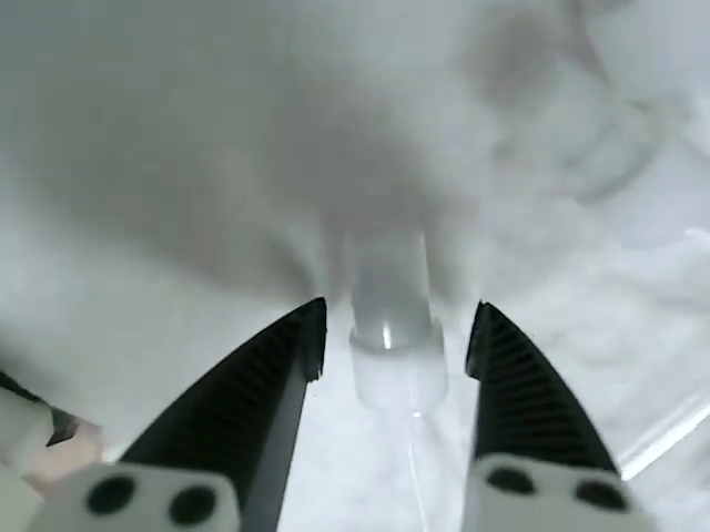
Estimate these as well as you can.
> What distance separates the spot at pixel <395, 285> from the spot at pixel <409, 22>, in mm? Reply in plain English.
The spot at pixel <409, 22> lies at a distance from the spot at pixel <395, 285> of about 61 millimeters.
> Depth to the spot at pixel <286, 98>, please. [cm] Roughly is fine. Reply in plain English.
Measured from the camera, the spot at pixel <286, 98> is 11 centimeters away.
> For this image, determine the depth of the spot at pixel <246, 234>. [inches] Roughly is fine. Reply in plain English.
Seen from the camera, the spot at pixel <246, 234> lies at a depth of 5 inches.
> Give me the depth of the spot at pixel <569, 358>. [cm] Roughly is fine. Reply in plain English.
The spot at pixel <569, 358> is at a depth of 14 centimeters.
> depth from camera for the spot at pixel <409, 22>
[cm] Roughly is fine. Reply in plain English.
The range from the camera to the spot at pixel <409, 22> is 11 centimeters.
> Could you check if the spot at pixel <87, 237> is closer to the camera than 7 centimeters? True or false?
false
